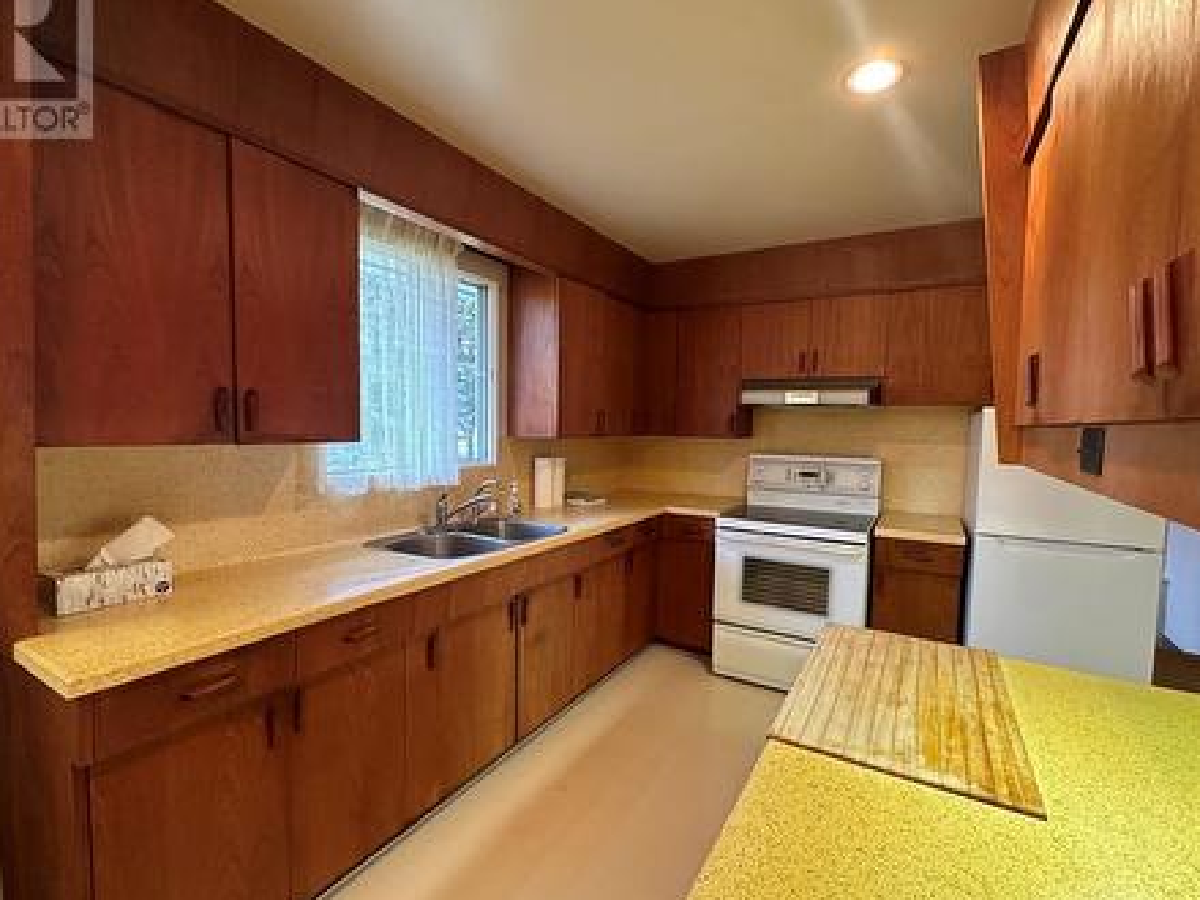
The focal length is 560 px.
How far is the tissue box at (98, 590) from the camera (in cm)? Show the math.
Edges: (41, 598), (173, 573)
Actual size: about 33.8 cm
Apparent size = sqrt((173 - 41)^2 + (598 - 573)^2) = 134 px
Depth = focal length * actual size / apparent size = 560 * 33.8 / 134 = 141.3 cm
